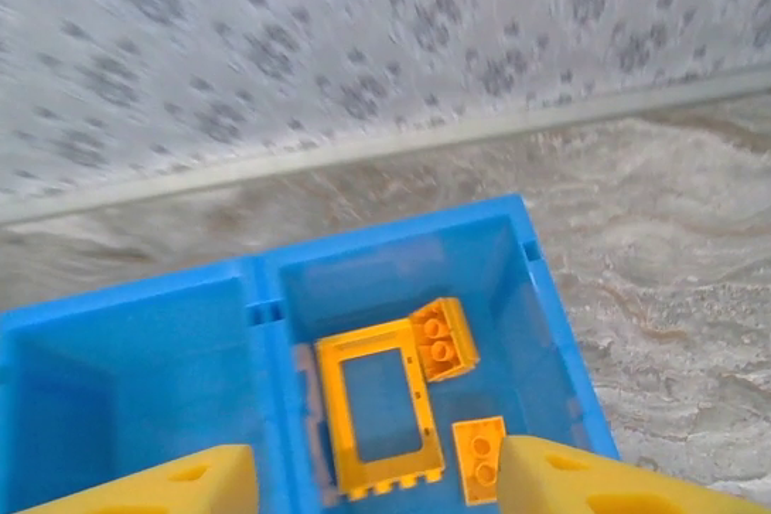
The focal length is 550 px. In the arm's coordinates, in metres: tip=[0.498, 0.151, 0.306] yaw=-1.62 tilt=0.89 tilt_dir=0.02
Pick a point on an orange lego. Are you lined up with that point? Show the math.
Orange lego: pixel (478, 436)
Going straight down, the gripper lands at: (411, 507)
Error right in the picture ≈ 0.043 m
Error up in the picture ≈ 0.039 m
Picture right, in the arm's axes = (cos(yaw), sin(yaw)) = (cos(-1.62), sin(-1.62)) = (-0.049, -0.999)
Picture up, in the arm's axes = (-sin(yaw), cos(yaw)) = (0.999, -0.049)
Move = error right × picture right + error up × picture up = 0.043 × (-0.049, -0.999) + 0.039 × (0.999, -0.049) = (0.037, -0.045) m
Target = tip + move = (0.498, 0.151) + (0.037, -0.045) = (0.535, 0.106) m
Length of the move = √(0.037² + (-0.045)²) = 0.058 m
Lined up (within 0.02 m)? 0.058 ≥ 0.02, so no
